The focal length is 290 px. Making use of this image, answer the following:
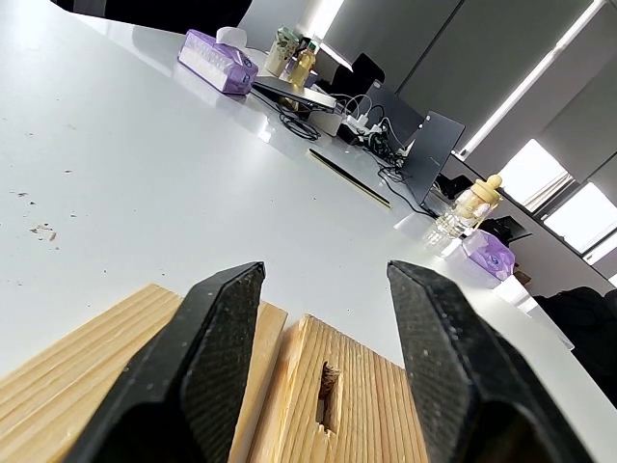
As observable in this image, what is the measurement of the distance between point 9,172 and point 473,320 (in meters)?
0.245

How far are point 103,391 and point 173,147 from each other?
0.254 meters

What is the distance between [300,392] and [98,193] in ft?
0.599

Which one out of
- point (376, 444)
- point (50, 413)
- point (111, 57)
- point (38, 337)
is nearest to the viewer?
point (50, 413)

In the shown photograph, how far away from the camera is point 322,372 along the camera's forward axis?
0.165 m

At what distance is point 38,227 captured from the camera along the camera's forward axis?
156 mm

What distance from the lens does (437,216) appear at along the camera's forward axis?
2.930ft

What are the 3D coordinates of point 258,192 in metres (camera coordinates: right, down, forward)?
(-0.069, -0.067, 0.333)

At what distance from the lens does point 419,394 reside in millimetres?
73

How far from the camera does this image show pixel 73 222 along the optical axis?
0.558 ft

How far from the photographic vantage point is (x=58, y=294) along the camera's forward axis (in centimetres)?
13.7

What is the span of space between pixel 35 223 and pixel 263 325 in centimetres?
13.4

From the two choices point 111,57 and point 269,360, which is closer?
point 269,360

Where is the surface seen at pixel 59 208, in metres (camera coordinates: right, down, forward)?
(-0.152, -0.025, 0.171)

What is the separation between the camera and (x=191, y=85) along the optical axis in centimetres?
47.2

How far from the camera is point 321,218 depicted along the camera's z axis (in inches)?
15.16

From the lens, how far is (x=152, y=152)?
269 mm

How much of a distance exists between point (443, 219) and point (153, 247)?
2.490 ft

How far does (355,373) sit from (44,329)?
0.155 m

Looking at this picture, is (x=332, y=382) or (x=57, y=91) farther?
(x=57, y=91)

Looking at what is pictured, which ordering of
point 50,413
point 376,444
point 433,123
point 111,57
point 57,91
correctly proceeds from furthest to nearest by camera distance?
point 433,123, point 111,57, point 57,91, point 376,444, point 50,413

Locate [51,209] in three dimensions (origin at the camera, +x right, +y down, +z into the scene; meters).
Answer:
(-0.153, -0.024, 0.167)

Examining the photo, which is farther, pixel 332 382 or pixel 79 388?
pixel 332 382
